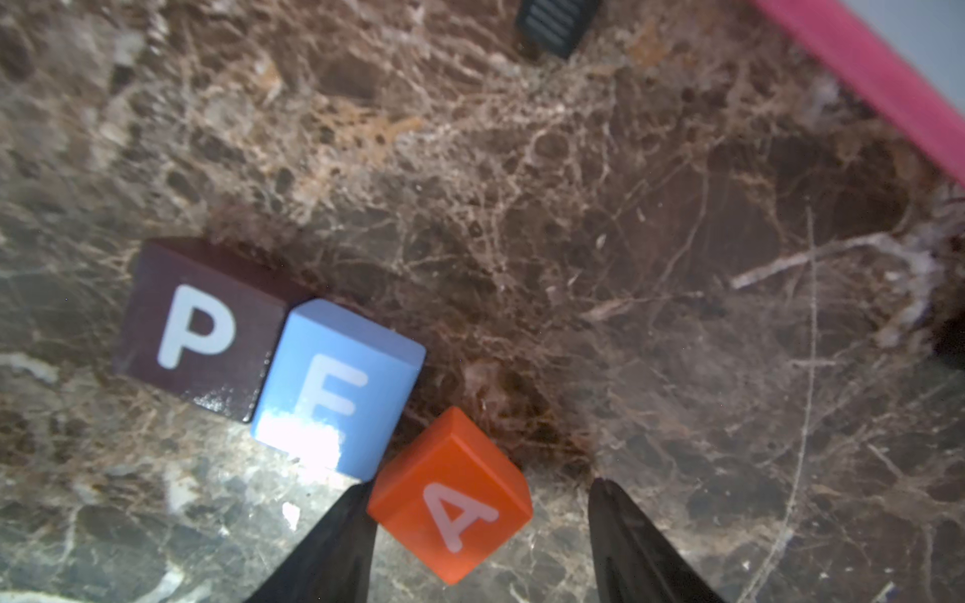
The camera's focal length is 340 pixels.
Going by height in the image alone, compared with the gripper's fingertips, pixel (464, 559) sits lower.
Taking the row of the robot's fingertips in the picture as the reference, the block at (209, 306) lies above it.
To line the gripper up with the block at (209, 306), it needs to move 5.7 centimeters to the left.
